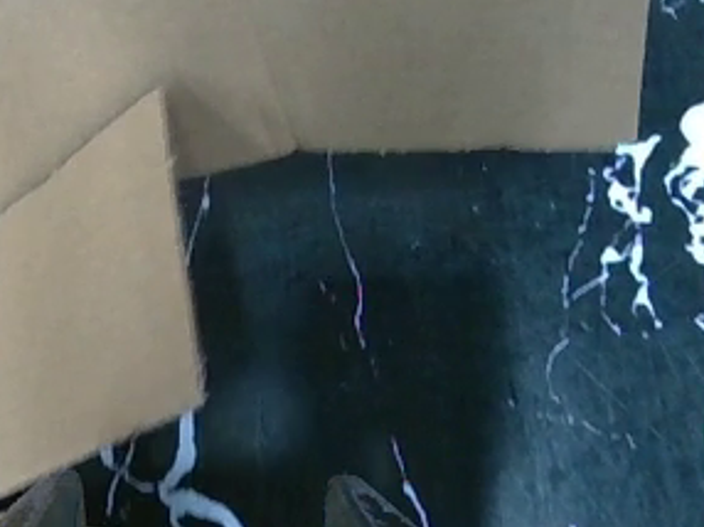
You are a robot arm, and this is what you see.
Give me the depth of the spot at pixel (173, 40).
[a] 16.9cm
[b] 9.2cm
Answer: [a] 16.9cm
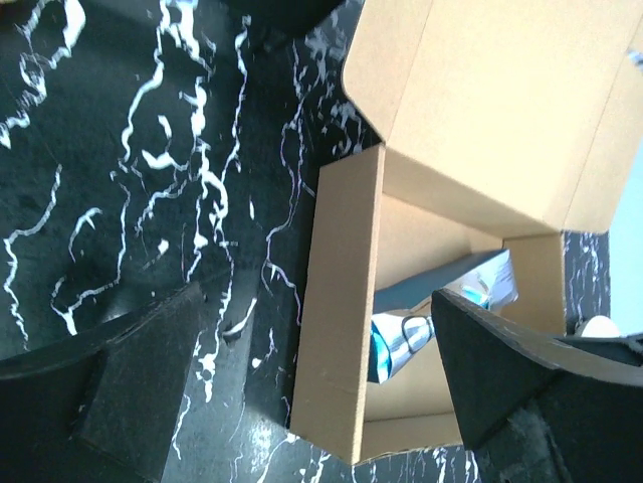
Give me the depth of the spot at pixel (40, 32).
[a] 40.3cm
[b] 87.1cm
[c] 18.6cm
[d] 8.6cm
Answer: [c] 18.6cm
